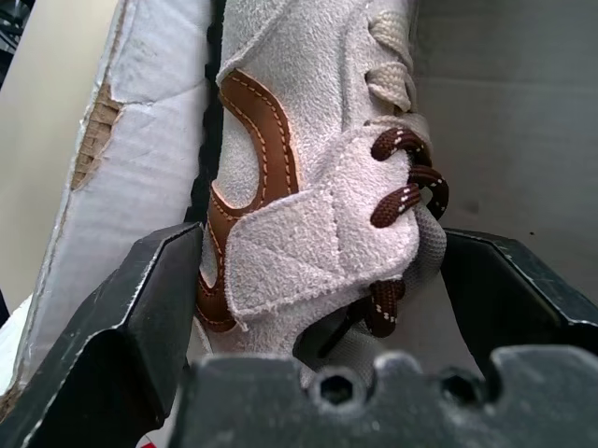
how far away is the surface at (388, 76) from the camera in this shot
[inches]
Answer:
The camera is 3.5 inches from the surface at (388, 76).
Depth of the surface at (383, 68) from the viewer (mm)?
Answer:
90 millimetres.
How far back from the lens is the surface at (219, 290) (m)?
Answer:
Somewhere near 0.087 metres.
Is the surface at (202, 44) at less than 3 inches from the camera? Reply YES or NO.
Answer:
NO.
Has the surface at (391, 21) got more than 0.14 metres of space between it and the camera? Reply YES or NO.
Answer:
NO.
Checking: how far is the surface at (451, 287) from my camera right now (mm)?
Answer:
It's about 88 millimetres away.
